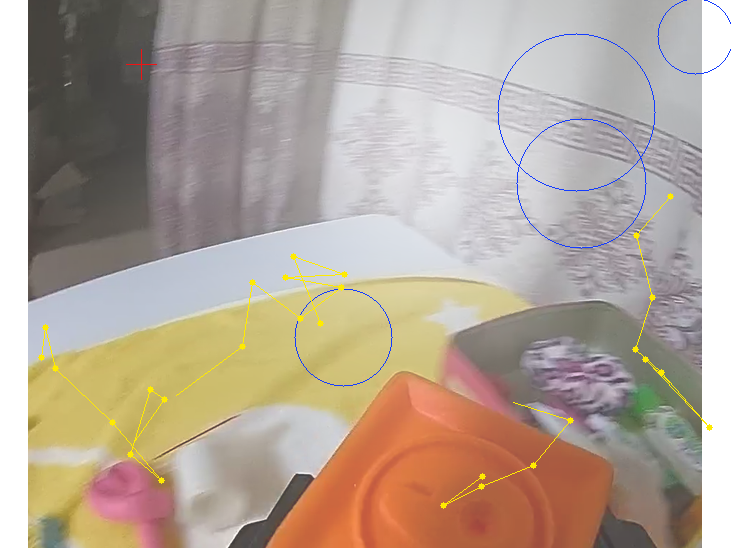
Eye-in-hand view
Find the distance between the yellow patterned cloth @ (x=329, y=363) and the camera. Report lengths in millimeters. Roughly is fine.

Close to 342mm.

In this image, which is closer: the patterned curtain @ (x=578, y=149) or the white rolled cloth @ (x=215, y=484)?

That's the white rolled cloth.

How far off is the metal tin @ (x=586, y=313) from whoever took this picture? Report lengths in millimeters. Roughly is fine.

It's 339mm away.

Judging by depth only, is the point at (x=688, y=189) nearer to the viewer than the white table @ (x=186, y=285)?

Yes

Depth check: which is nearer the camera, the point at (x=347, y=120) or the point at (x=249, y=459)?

The point at (x=249, y=459) is the nearer one.

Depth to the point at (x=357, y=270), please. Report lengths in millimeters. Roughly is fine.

Depth: 487mm.

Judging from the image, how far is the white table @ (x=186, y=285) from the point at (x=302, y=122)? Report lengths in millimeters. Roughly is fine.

About 343mm, straight-line.

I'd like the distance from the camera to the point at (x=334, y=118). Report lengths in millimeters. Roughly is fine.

I'd estimate 702mm.

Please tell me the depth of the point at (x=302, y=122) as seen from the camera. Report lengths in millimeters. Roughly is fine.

The camera is 676mm from the point at (x=302, y=122).

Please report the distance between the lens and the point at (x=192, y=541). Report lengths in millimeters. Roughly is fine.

The depth is 200mm.

